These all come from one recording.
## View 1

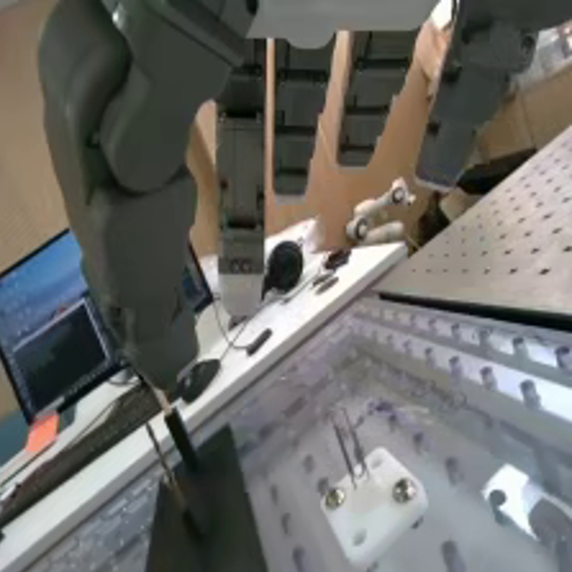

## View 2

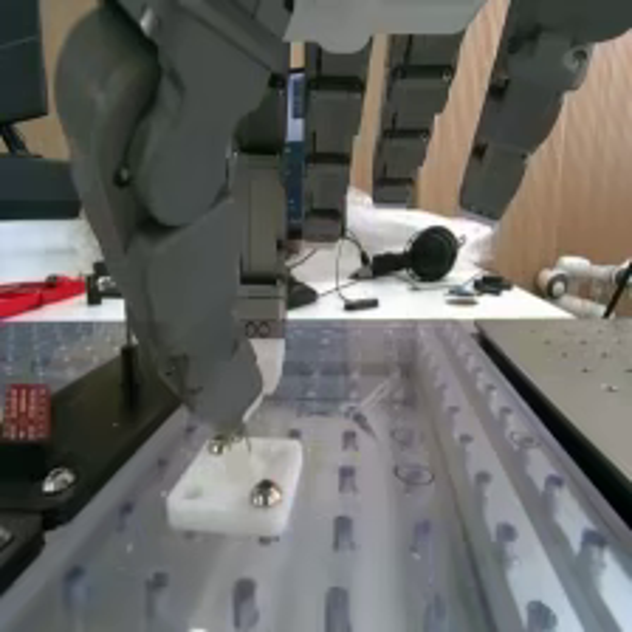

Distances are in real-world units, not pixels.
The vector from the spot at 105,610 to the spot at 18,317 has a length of 83.4 centimetres.
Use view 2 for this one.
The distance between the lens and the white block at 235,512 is 11.9 centimetres.
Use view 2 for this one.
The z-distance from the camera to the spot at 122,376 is 21.2 centimetres.
